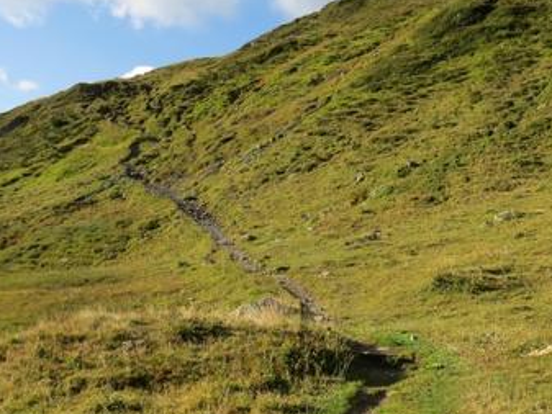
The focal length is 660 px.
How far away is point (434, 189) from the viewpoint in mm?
43878

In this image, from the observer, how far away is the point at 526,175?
42377mm

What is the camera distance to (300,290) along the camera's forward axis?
30782mm

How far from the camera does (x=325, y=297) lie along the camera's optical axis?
28705mm

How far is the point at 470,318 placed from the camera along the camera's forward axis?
20689 millimetres

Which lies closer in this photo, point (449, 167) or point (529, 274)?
point (529, 274)

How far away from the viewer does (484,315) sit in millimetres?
20736

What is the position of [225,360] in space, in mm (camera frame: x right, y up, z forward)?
(-1295, -3923, 16778)

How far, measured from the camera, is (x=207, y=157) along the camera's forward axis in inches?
3112

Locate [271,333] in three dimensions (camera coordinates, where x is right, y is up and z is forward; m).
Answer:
(-0.14, -3.56, 18.56)

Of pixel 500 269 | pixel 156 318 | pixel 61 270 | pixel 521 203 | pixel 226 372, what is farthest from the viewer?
pixel 61 270

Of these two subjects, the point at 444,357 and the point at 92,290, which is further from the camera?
the point at 92,290

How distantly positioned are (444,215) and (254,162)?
100ft

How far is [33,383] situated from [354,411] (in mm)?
8302

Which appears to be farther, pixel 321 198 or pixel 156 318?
pixel 321 198

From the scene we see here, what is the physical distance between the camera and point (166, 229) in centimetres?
5820

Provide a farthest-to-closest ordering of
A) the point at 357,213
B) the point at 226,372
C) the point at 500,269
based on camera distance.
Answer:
1. the point at 357,213
2. the point at 500,269
3. the point at 226,372

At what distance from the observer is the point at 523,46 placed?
6954 centimetres

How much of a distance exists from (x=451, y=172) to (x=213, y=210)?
22835 mm

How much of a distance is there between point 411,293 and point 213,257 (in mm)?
20910

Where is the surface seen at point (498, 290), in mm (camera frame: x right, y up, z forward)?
(7975, -2991, 23561)

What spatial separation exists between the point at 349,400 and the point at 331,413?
991mm

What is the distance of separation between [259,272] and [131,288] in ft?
32.4
